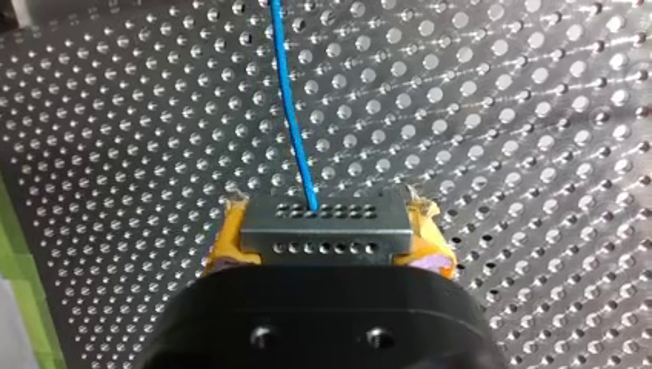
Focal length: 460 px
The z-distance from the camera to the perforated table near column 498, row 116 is 28.2 centimetres.
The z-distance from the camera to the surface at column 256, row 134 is 33.5 centimetres.
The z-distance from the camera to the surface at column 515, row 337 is 31.8 centimetres.
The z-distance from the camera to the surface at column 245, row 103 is 33.1 centimetres.
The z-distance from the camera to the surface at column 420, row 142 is 30.1 centimetres.
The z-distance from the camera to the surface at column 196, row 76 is 33.8 centimetres.
